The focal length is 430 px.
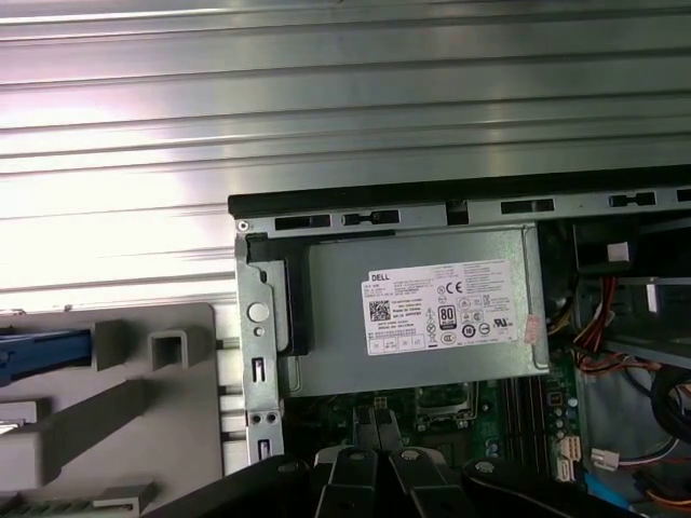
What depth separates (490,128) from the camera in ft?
1.270

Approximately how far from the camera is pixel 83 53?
1.243ft

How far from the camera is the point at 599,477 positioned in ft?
1.200

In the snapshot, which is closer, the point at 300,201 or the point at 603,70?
the point at 300,201

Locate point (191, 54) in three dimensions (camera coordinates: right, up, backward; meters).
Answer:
(-0.139, 0.190, -0.382)

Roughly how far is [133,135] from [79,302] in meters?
0.155

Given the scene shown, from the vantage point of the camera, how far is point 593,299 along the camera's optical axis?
360 mm

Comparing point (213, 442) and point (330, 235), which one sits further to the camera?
point (213, 442)

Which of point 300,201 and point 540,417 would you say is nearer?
point 300,201

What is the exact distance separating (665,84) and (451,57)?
20.3 cm

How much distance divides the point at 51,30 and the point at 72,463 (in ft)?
1.247

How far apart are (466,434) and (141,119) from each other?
15.46 inches

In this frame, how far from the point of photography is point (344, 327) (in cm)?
21.6

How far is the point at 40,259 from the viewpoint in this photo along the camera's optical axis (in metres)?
0.370

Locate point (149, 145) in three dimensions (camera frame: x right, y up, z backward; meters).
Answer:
(-0.174, 0.106, -0.377)

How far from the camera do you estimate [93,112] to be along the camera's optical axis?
0.377 meters

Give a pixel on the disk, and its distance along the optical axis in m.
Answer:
(42, 354), 0.274 m

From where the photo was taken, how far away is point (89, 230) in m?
0.373
